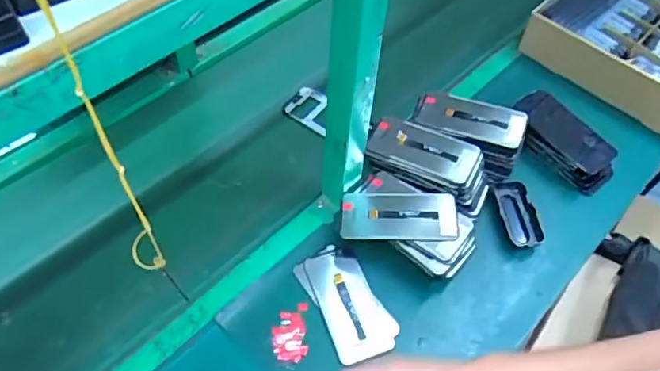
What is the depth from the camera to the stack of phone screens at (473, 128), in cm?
82.1
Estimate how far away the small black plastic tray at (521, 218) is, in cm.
79.4
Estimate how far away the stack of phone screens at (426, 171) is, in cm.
79.0
